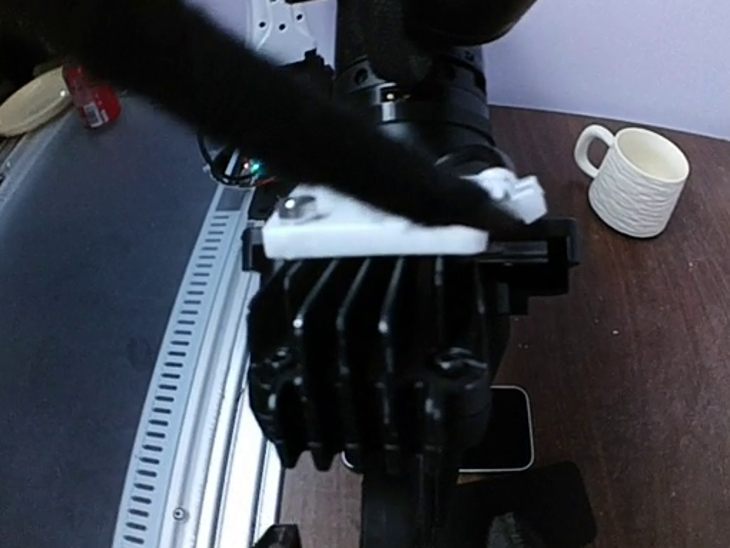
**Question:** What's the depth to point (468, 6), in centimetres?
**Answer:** Roughly 10.9 centimetres.

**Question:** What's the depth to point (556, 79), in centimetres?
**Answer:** Roughly 64.5 centimetres.

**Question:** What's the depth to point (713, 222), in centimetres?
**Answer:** Roughly 50.0 centimetres.

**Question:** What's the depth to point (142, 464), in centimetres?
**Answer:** Roughly 34.4 centimetres.

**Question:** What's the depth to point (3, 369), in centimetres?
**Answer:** Roughly 39.4 centimetres.

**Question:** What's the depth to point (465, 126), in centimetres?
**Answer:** Roughly 14.7 centimetres.

